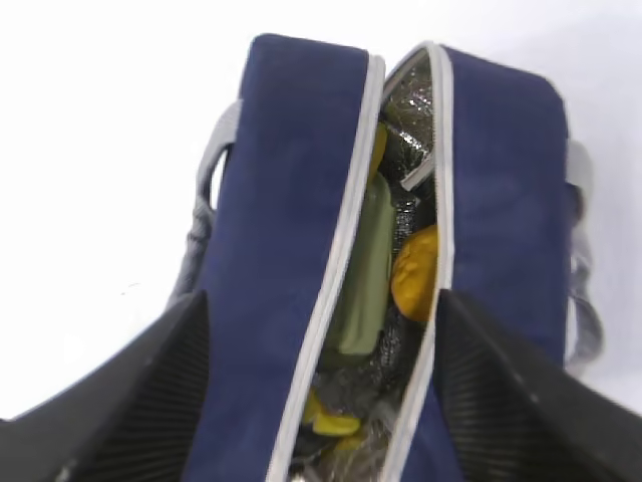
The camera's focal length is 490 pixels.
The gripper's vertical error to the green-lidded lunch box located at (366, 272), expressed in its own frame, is 93 mm down.
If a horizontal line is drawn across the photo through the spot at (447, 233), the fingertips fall below it.
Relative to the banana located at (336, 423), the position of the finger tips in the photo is higher.
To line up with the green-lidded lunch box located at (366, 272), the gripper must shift right.
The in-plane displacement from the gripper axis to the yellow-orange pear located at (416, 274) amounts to 68 mm right and 93 mm down.
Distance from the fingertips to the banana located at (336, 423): 186 mm.
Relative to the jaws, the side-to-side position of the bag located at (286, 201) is 12 mm left.
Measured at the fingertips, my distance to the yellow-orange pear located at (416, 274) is 215 mm.
